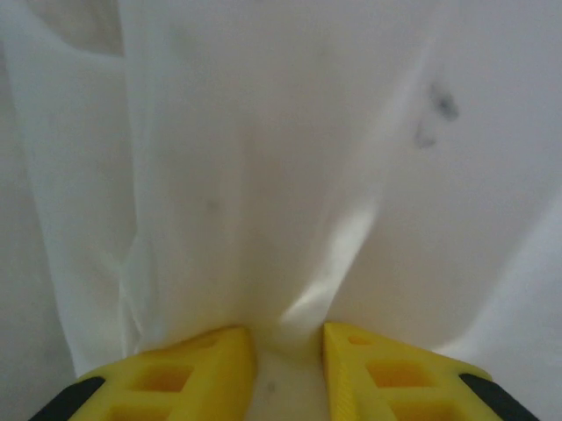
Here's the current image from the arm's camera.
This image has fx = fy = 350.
Question: I want to know how far the spot at pixel <227, 407> is from the camera. (in inches)
Answer: 3.0

Question: Please estimate how far the spot at pixel <305, 315> lies from the spot at pixel <323, 309>. (in inches)
Answer: 0.2

Question: Find the distance between the spot at pixel <189, 116> and the spot at pixel <124, 311>. (in inches)
Answer: 2.1

Question: What depth would a depth sensor at the camera report for the spot at pixel <124, 311>? (in inches)
Answer: 3.5

Question: From the camera, how far is the spot at pixel <436, 197>? (in inches)
Answer: 4.7

Question: Give me the depth of the spot at pixel <323, 309>. (in inches)
Answer: 4.0

